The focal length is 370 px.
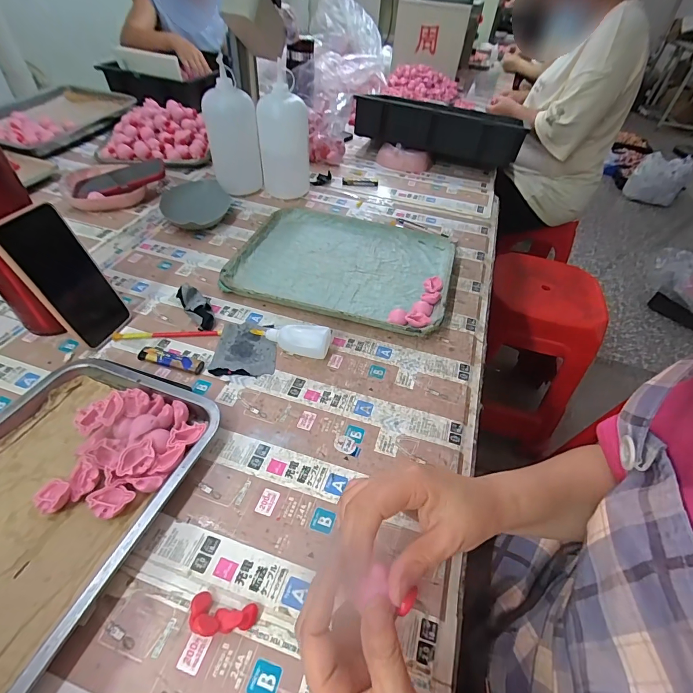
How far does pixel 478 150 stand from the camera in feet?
2.787

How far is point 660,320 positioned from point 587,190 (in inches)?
33.79

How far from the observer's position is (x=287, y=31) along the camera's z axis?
2.665 ft

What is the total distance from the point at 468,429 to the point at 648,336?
5.385 ft

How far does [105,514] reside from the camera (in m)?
0.327

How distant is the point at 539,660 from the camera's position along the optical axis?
303 mm

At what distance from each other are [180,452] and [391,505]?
233mm

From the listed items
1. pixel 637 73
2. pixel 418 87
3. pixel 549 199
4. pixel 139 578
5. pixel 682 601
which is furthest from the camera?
pixel 418 87

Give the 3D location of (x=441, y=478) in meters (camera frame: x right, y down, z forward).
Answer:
(0.063, 0.088, 0.244)

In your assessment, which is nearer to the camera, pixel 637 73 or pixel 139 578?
pixel 139 578

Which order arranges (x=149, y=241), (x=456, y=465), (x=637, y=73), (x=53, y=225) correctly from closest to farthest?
(x=456, y=465)
(x=53, y=225)
(x=149, y=241)
(x=637, y=73)

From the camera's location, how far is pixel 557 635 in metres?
0.303

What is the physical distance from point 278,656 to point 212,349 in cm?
33.5

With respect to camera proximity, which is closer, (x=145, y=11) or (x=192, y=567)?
(x=192, y=567)

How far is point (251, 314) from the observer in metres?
0.538

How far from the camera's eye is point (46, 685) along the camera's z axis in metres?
0.257

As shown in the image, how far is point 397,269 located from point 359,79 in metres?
1.043

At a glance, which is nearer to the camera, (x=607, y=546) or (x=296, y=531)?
(x=607, y=546)

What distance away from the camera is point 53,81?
176.5 centimetres

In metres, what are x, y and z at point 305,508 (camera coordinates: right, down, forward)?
(-0.039, 0.153, 0.349)

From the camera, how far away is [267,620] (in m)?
0.287

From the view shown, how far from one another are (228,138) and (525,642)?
0.855m

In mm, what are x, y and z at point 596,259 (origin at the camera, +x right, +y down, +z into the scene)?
(1318, -454, 1941)
